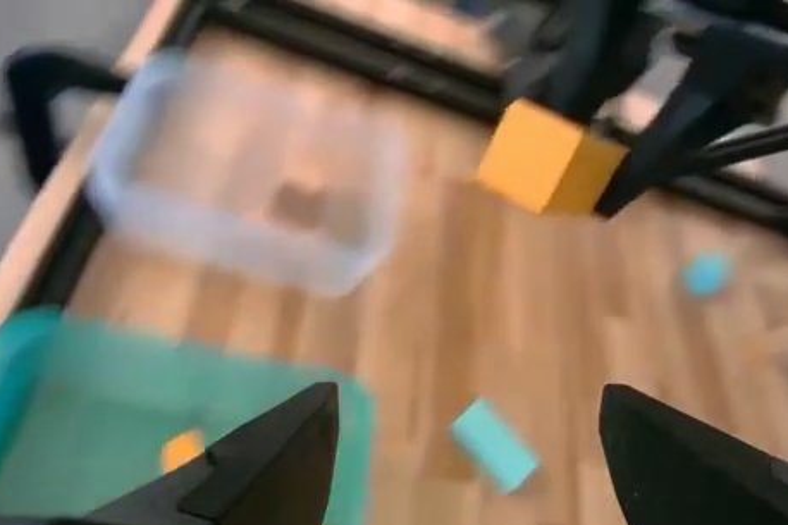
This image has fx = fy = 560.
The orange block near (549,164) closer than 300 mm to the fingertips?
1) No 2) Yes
2) Yes
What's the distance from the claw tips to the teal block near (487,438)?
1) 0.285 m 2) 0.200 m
1) 0.285 m
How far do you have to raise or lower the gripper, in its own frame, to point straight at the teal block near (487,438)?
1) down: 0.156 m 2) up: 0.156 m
1) down: 0.156 m
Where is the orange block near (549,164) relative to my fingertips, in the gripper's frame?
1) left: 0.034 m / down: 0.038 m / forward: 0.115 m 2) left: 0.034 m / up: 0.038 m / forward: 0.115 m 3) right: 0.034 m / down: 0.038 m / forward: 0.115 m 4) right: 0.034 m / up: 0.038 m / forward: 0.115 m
4) right: 0.034 m / up: 0.038 m / forward: 0.115 m
